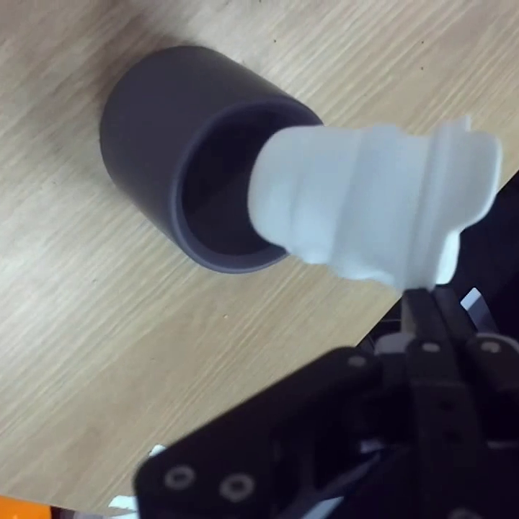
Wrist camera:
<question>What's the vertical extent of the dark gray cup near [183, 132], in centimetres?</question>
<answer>8.3 centimetres</answer>
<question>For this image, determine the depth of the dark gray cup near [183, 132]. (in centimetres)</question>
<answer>21.5 centimetres</answer>
